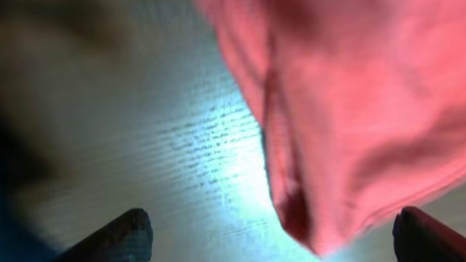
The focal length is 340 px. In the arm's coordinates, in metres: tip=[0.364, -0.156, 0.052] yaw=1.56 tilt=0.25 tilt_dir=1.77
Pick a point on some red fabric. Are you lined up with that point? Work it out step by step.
Red fabric: at (376, 74)
Going straight down, the gripper lands at: (239, 129)
Gap right in the picture ≈ 0.060 m
Gap up in the picture ≈ 0.024 m
Picture right, in the arm's axes = (cos(yaw), sin(yaw)) = (cos(1.56), sin(1.56)) = (0.011, 1.000)
Picture up, in the arm's axes = (-sin(yaw), cos(yaw)) = (-1.000, 0.011)
Move = gap right · picture right + gap up · picture up = 0.060 · (0.011, 1.000) + 0.024 · (-1.000, 0.011) = (-0.023, 0.060) m
Target = tip + move = (0.364, -0.156) + (-0.023, 0.060) = (0.341, -0.096) m
Length of the move = √((-0.023)² + 0.060²) = 0.064 m
Lined up (within 0.02 m)? 0.064 ≥ 0.02, so no
